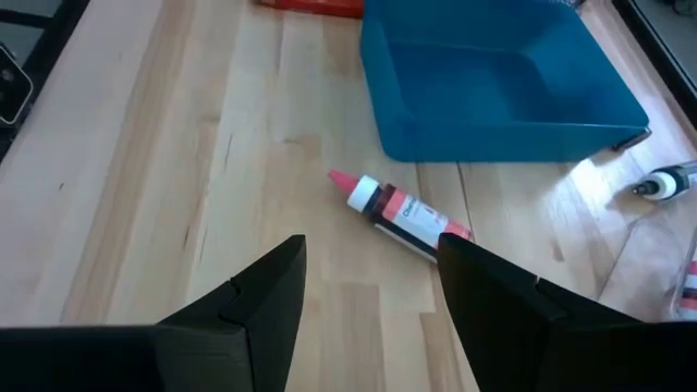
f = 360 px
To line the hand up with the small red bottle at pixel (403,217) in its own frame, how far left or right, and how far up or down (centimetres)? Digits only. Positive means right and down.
(3.0, 5.1)
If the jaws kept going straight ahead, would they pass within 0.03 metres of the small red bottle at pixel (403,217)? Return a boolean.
False
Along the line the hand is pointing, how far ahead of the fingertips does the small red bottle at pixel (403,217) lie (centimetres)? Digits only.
14.2
